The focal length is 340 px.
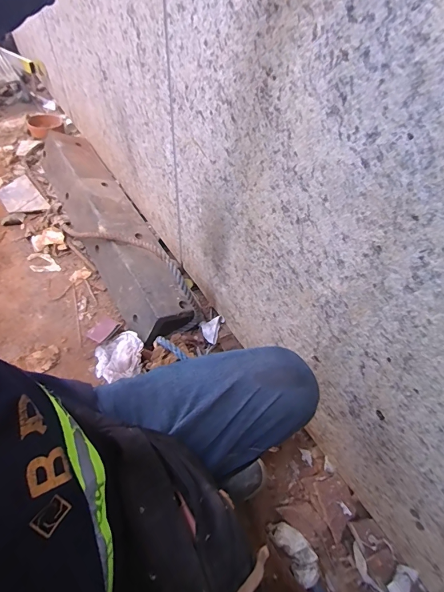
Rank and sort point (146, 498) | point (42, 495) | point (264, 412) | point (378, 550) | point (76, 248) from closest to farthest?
point (42, 495)
point (146, 498)
point (264, 412)
point (378, 550)
point (76, 248)

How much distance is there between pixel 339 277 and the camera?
476mm

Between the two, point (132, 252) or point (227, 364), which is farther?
point (132, 252)

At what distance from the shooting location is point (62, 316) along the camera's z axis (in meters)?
1.038

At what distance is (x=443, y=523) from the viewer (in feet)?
1.651

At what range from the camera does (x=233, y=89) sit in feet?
1.662

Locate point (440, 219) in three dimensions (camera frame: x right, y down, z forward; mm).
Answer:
(207, -73, 324)

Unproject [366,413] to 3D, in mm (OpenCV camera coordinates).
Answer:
(235, 192, 556)

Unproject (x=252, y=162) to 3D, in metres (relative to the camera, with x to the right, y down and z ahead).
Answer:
(0.048, -0.212, 0.541)

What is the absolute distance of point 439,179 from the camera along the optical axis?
0.310 meters

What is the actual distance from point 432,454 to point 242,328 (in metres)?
0.484

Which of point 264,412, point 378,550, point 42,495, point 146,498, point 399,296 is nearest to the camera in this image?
point 42,495

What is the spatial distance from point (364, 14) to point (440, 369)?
1.216 ft

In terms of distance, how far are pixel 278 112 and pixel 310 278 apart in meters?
0.238

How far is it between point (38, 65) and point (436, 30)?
1893 millimetres

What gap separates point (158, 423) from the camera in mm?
479

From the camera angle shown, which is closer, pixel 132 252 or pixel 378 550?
pixel 378 550

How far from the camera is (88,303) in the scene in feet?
3.517

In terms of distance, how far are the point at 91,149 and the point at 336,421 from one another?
1.342 m

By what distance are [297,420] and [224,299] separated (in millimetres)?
460

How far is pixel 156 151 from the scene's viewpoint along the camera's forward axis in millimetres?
866

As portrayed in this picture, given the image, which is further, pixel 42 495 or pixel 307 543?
pixel 307 543

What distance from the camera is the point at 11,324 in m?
1.009
